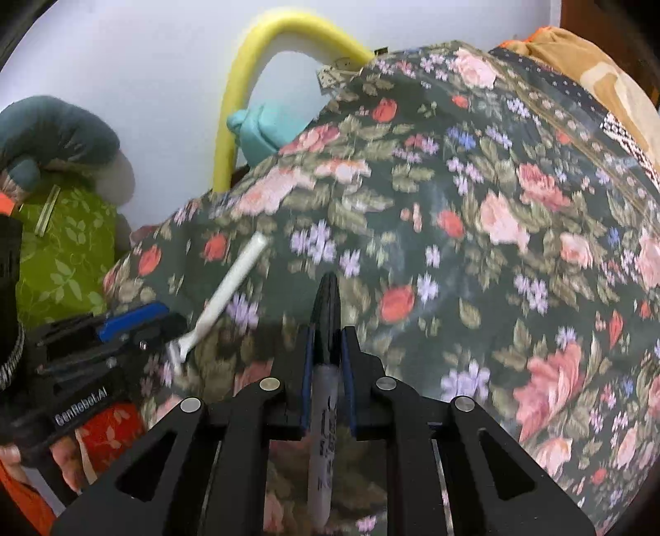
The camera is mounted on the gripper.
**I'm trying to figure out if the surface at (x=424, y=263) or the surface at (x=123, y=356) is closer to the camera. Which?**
That's the surface at (x=123, y=356).

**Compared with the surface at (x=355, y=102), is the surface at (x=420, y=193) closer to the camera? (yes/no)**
yes

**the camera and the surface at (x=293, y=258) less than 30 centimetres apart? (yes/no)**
yes

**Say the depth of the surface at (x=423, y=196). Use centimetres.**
14.3 centimetres, roughly.

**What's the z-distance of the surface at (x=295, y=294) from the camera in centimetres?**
The surface at (x=295, y=294) sits about 14.2 centimetres away.

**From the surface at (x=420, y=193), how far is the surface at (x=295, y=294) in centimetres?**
9.7 centimetres

